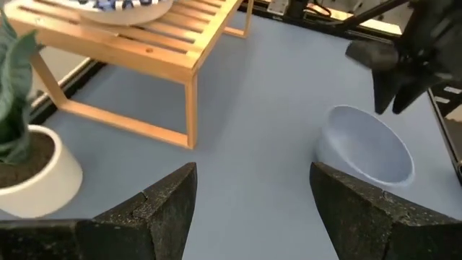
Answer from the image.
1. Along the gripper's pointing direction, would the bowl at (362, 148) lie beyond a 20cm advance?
yes
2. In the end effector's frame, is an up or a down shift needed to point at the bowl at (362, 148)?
down
